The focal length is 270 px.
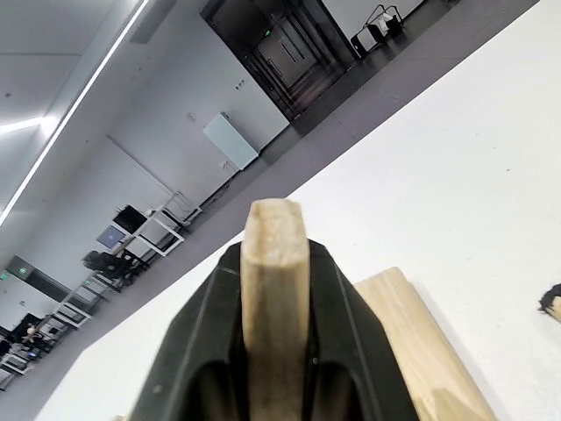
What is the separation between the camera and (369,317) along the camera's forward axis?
0.061 meters

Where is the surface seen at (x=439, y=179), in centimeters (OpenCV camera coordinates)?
(14.1, -4.1, 23.5)

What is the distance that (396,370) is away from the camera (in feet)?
0.170

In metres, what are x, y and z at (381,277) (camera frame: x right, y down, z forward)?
(0.068, 0.035, 0.177)

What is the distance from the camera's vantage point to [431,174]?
0.245m

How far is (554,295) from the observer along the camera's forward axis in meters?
0.115

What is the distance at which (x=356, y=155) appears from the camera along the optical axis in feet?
1.294

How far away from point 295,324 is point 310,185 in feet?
1.294

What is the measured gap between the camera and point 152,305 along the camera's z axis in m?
0.575

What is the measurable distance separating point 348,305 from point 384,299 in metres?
0.114

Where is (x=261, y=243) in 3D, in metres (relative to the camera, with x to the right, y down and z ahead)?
(-0.004, 0.004, 0.061)

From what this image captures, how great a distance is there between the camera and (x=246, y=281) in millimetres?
58

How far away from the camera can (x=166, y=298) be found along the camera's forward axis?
0.544 m

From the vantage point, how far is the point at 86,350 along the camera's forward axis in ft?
2.377
